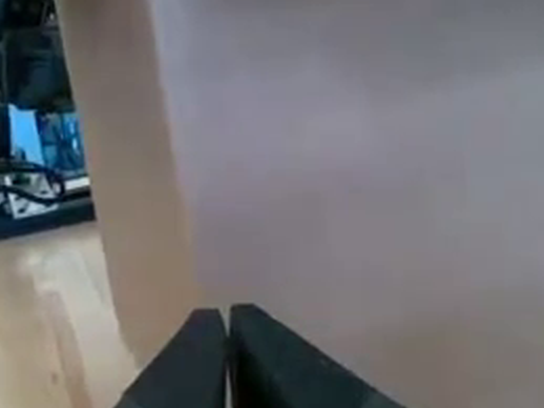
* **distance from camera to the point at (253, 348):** 3.6 inches
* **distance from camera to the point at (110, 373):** 17.5 inches
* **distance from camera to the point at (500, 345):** 12.6 inches
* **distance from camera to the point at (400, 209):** 10.8 inches
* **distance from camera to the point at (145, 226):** 11.7 inches
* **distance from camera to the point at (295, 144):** 9.8 inches
